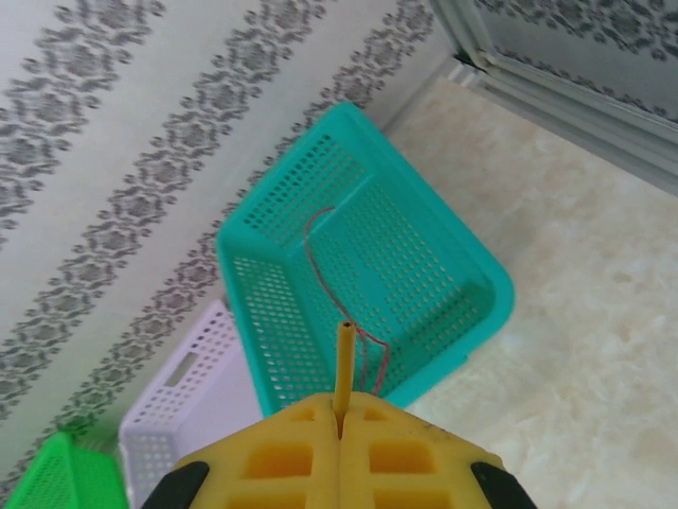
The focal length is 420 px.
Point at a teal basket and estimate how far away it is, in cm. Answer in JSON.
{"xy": [246, 286], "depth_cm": 52.6}
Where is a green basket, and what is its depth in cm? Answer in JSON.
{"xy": [53, 472], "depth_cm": 70.6}
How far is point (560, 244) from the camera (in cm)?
39.8
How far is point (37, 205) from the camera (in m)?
0.480
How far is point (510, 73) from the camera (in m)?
0.531
